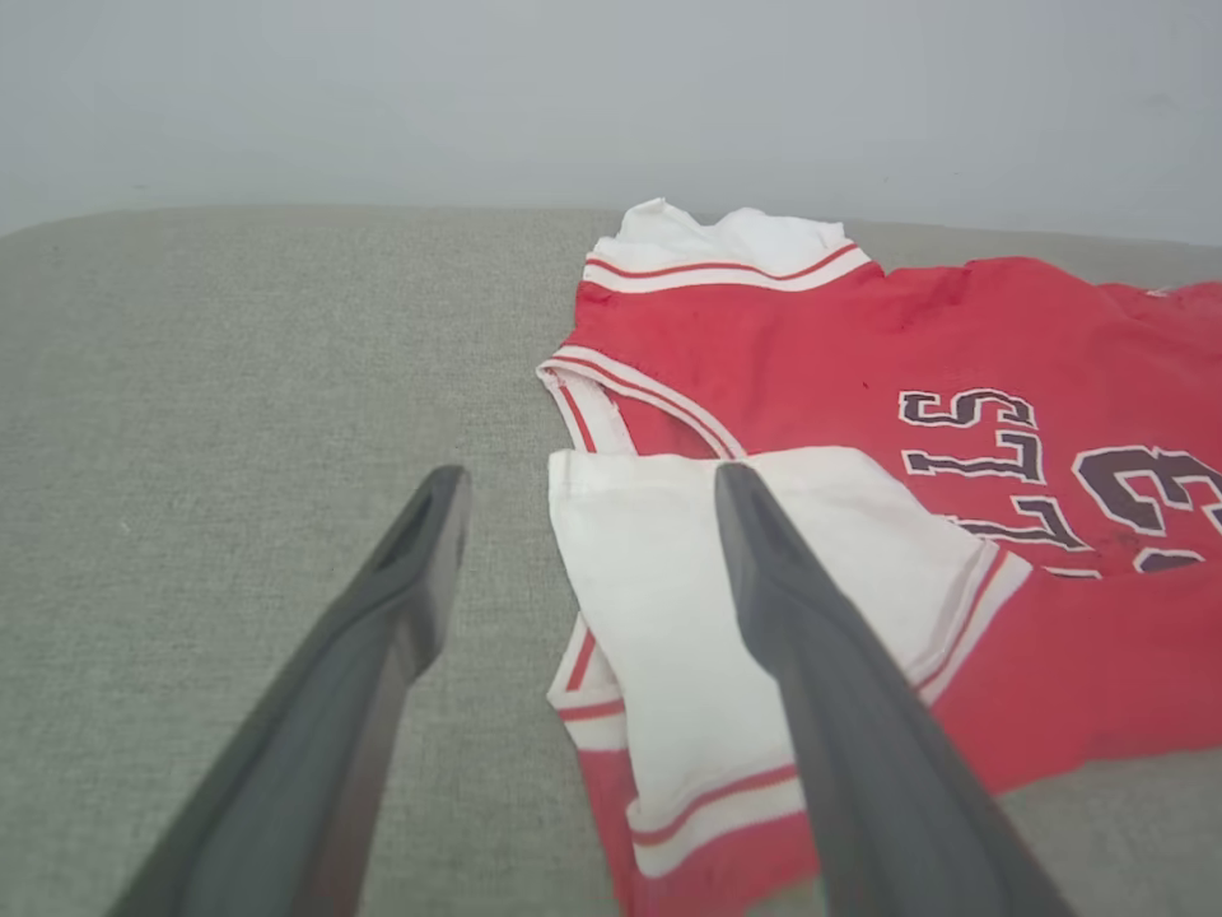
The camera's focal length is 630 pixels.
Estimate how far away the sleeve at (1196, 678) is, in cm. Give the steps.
True span ≈ 6.5 cm
Edge pixels: (1174, 569), (1210, 745)
Span in pixels = √((1210 - 1174)² + (745 - 569)²) = 180 px
Distance from the camera = focal length · true span / span in pixels = 630 · 6.5 / 180 = 22.8 cm
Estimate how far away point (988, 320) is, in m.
0.33
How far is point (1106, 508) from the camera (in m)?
0.25
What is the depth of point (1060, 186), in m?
0.61
